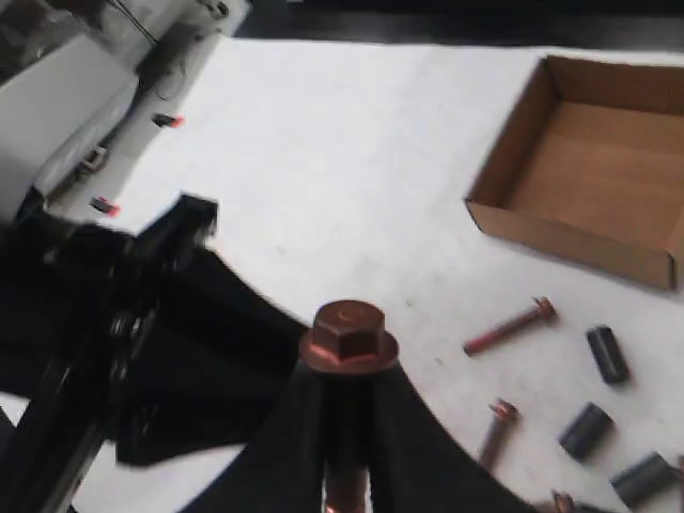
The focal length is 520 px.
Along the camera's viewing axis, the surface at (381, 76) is 66.9 centimeters out.
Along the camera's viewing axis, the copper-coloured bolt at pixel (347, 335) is 9.6 centimeters out.
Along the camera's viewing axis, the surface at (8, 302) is 20.9 centimeters out.
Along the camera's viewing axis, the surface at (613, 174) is 44.9 centimeters out.
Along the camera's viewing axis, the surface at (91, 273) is 22.1 centimeters out.
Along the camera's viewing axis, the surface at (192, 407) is 21.6 centimeters out.
